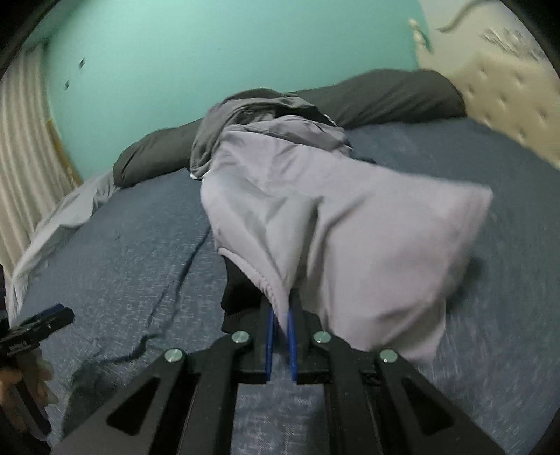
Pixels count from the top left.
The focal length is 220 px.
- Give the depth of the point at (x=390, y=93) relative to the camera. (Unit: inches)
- around 24.0 inches
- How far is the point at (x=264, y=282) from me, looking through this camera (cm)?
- around 12.1 centimeters
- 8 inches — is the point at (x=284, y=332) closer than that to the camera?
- yes
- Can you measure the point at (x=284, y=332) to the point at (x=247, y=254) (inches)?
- around 2.2 inches
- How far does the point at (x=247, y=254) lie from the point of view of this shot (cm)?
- around 13.7 centimeters
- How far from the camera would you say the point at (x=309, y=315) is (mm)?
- around 102 millimeters
